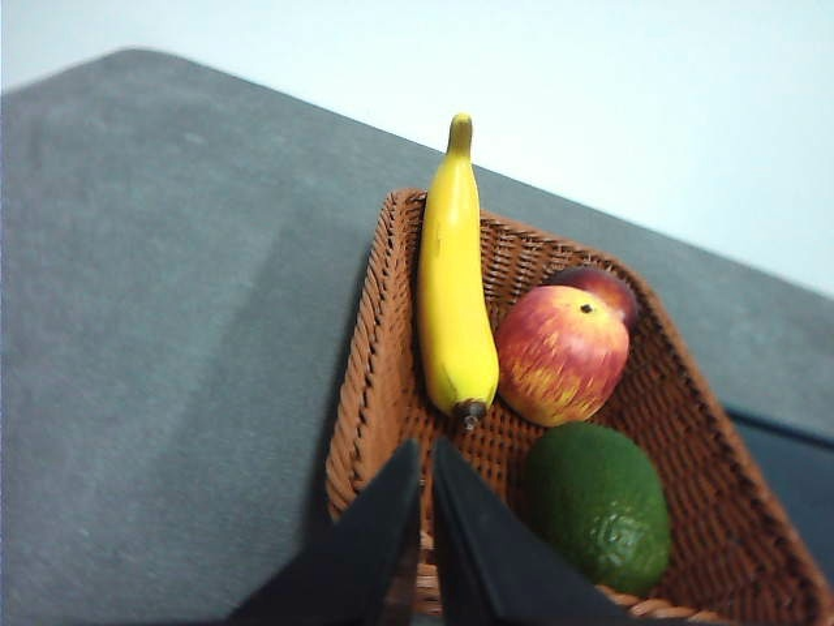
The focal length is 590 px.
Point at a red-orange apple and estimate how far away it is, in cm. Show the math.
Location: (564, 356)
Edge pixels: (509, 404), (608, 305)
Span in the image = √((608 − 509)² + (404 − 305)²) = 140 px
Actual span ≈ 7.5 cm
Depth = focal length × actual span ÷ span in the image = 590 × 7.5 ÷ 140 = 31.6 cm
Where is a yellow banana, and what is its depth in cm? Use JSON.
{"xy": [454, 273], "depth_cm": 33.8}
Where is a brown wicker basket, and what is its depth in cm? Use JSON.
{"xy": [379, 326], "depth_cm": 25.7}
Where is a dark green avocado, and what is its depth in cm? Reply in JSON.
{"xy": [600, 506], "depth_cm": 22.5}
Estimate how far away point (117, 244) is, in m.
0.333
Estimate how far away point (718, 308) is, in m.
0.624
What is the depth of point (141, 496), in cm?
21.8
